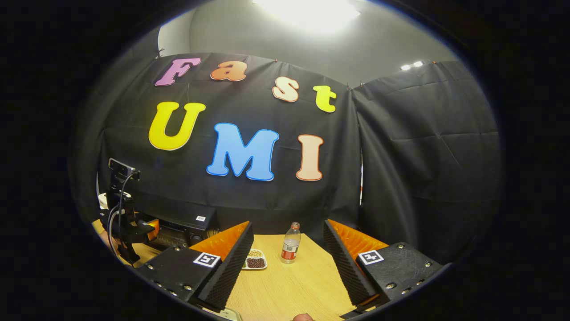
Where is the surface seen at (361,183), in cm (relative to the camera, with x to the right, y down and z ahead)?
(50.3, 15.4, 85.4)

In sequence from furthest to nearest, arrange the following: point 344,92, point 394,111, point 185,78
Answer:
point 344,92 > point 394,111 > point 185,78

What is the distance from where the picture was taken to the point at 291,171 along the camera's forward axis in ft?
2.413

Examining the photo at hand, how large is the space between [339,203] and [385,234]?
40.6 centimetres

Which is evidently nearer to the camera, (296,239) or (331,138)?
(296,239)

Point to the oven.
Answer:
(182, 225)

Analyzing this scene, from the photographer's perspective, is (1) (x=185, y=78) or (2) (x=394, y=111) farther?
(2) (x=394, y=111)

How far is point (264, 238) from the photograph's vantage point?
624mm

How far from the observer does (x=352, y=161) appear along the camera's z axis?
2.824 feet

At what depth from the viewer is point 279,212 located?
27.44 inches

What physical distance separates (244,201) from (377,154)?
2.754ft

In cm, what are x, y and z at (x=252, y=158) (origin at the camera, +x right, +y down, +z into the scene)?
(-16.0, -2.9, 66.3)

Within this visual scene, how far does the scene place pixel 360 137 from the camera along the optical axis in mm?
901

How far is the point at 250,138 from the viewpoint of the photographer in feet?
2.192

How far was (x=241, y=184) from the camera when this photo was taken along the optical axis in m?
0.638

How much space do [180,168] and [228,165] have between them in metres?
0.246

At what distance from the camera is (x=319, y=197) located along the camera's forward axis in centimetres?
78.4

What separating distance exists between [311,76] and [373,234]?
4.334 ft

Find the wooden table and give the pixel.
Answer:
[289, 290]
